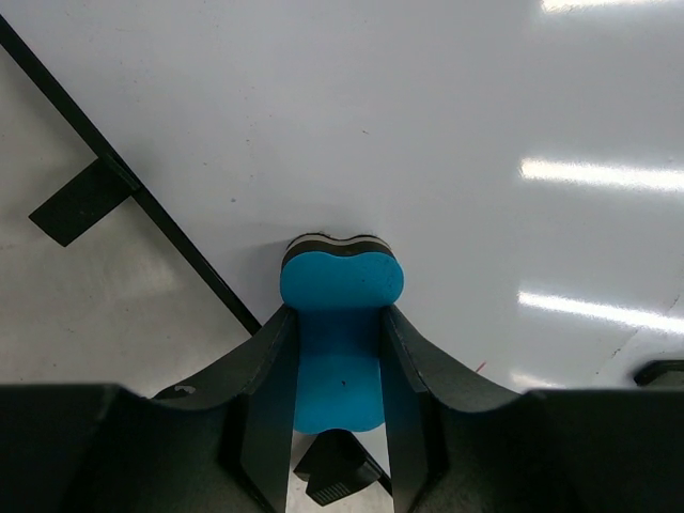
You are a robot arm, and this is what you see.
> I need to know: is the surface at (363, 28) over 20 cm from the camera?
no
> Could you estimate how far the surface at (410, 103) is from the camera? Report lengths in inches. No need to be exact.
around 5 in
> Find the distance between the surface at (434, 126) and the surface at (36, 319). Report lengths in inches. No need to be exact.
around 6 in
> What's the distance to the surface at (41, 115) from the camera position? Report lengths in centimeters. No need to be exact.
around 14 cm
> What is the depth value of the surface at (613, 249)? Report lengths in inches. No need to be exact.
around 6 in
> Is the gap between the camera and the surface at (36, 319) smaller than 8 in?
yes
